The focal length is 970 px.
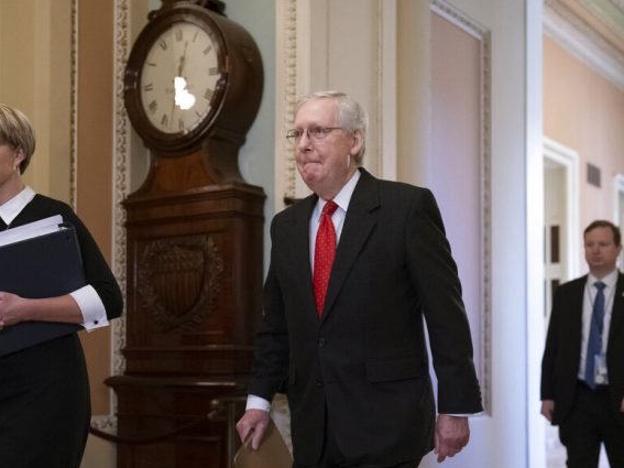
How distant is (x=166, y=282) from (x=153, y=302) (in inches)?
5.0

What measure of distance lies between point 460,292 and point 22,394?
1121 mm

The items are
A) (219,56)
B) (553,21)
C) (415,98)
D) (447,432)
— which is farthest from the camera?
(553,21)

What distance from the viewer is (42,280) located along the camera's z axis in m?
2.46

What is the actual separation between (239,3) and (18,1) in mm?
985

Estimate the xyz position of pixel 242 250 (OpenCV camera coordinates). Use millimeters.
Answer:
(-301, 72, 4210)

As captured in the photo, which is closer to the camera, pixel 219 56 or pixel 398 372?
pixel 398 372

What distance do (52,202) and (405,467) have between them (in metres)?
1.15

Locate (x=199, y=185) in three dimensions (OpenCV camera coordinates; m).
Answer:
(-0.50, -0.22, 4.32)

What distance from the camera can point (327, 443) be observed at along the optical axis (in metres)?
2.44

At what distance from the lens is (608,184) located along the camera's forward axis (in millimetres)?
11620

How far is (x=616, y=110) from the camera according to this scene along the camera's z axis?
12.0 m

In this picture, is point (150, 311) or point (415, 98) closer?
point (150, 311)

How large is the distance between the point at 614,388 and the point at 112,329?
2357mm

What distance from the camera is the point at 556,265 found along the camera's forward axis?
10339 millimetres

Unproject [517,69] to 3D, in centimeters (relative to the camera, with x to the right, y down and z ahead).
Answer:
(140, -112, 656)

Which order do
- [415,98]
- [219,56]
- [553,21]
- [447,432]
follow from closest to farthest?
[447,432] → [219,56] → [415,98] → [553,21]

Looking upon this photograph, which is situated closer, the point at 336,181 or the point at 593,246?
the point at 336,181

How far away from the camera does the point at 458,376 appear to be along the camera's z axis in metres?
2.37

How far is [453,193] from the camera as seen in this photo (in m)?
5.81

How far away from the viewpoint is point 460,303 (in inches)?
96.4

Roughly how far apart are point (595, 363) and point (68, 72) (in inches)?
110

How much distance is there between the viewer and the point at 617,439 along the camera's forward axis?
176 inches
